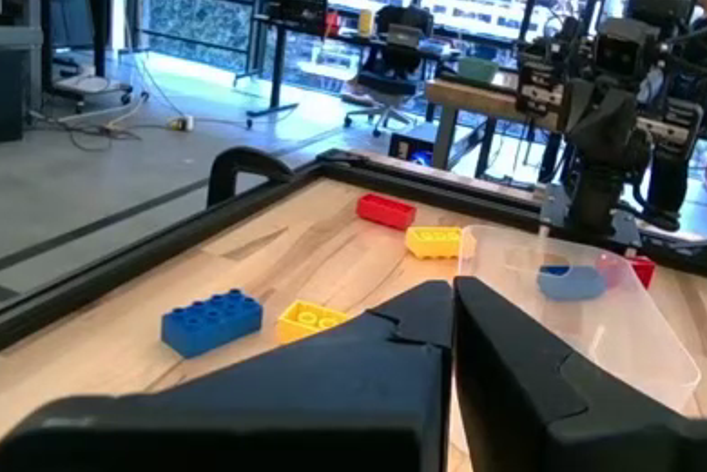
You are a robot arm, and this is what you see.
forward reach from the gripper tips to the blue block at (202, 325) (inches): 10.0
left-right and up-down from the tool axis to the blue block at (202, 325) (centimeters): 14.5 to the left; 16.3 down
